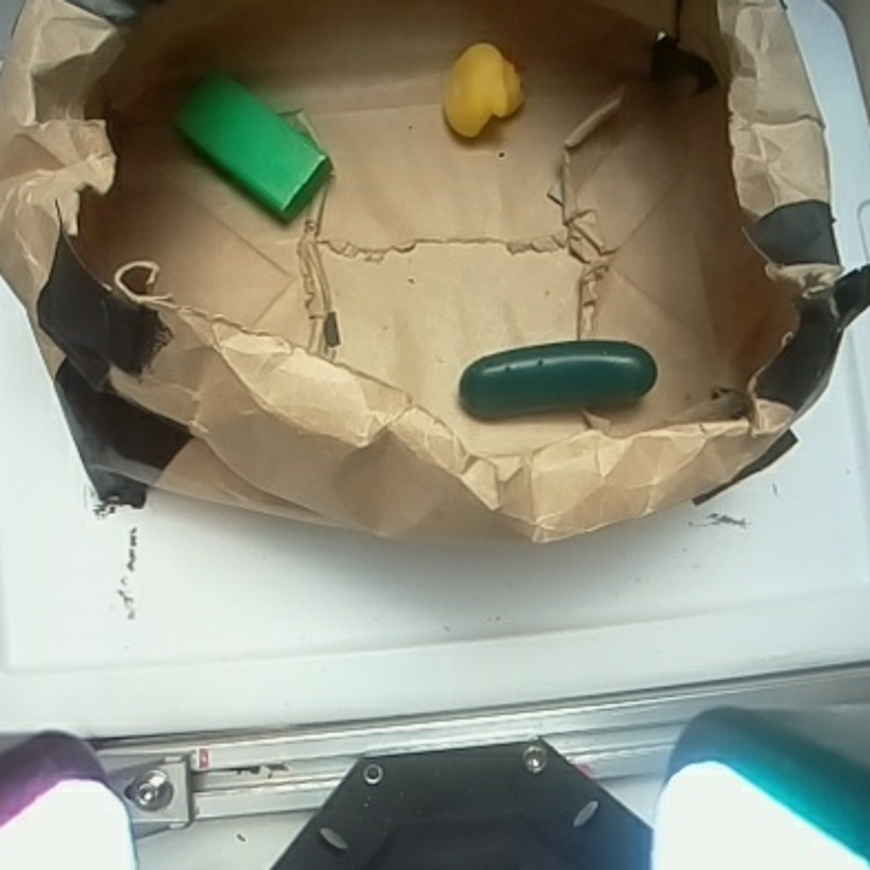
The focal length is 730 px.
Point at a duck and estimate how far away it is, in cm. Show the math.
Pixel: (479, 89)
Edge pixels: (445, 110), (512, 66)
Size in pixels = √((512 - 445)² + (110 - 66)²) = 80 px
Actual size ≈ 3.1 cm
Distance = focal length · actual size / size in pixels = 730 · 3.1 / 80 = 28.3 cm
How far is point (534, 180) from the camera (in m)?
0.301
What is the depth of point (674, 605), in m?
0.286
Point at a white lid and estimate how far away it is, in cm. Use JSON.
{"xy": [430, 596], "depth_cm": 28.8}
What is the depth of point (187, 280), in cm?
29.7
